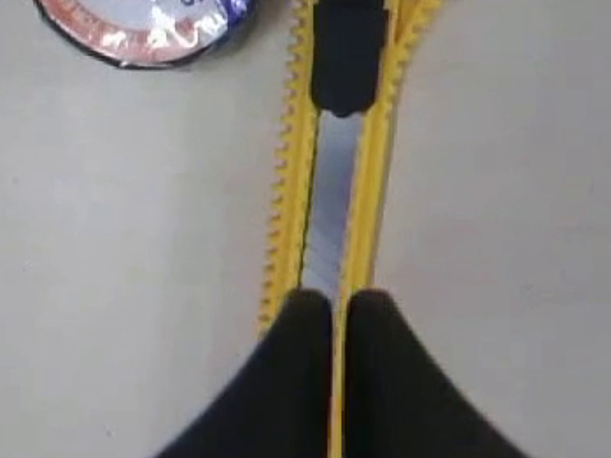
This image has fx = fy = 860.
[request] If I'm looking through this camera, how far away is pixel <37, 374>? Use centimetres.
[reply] 21.5 cm
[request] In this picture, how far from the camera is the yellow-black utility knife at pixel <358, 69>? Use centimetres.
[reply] 18.7 cm
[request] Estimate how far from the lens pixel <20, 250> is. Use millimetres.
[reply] 209 mm
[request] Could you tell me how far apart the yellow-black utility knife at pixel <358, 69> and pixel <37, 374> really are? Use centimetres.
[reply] 10.7 cm
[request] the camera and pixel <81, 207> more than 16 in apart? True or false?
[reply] false
